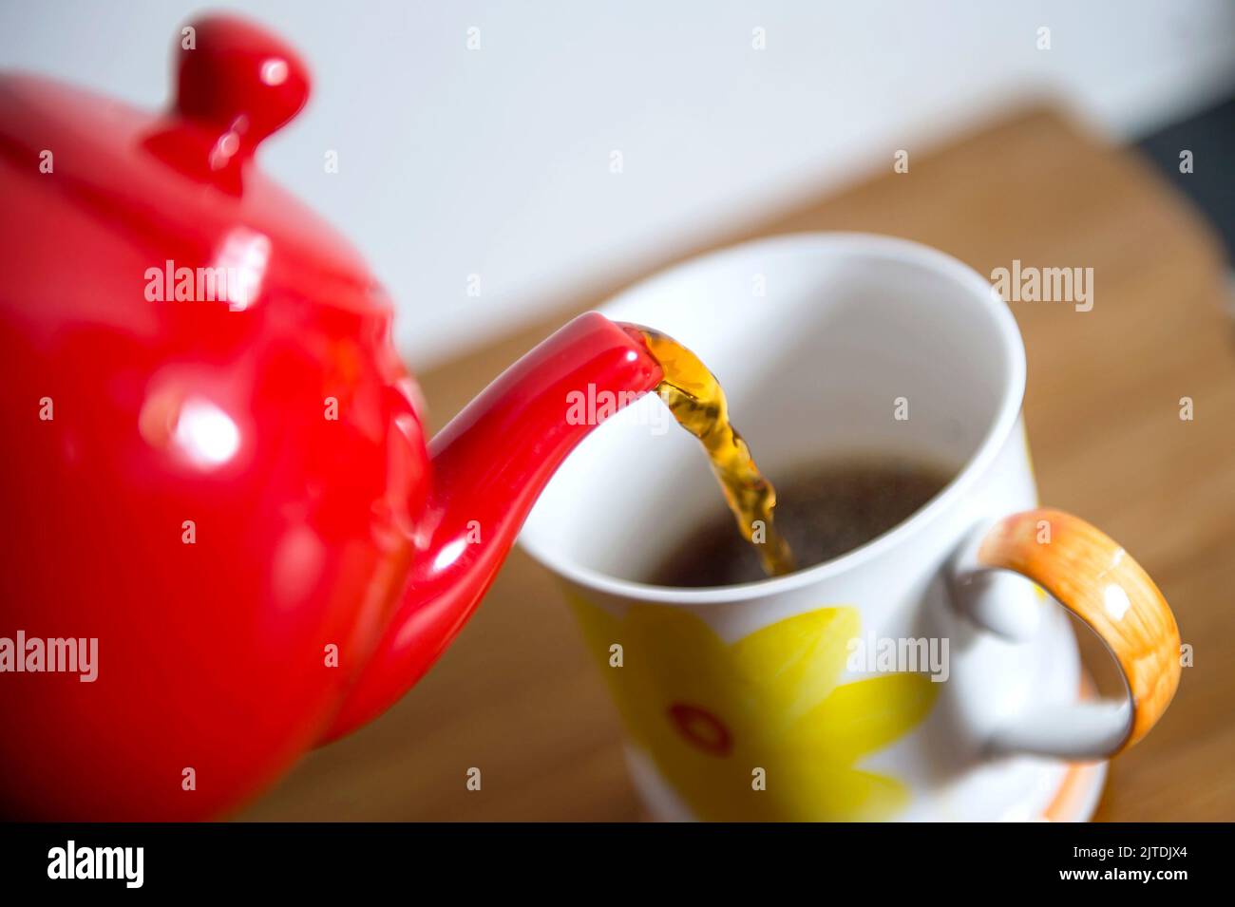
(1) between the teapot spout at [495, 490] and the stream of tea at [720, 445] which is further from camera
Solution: The stream of tea
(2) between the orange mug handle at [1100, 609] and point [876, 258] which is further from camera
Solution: Point [876, 258]
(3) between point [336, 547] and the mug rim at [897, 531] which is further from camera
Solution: The mug rim at [897, 531]
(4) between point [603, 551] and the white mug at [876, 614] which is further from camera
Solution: Point [603, 551]
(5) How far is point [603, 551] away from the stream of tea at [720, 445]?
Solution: 6.0 cm
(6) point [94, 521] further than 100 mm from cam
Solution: Yep
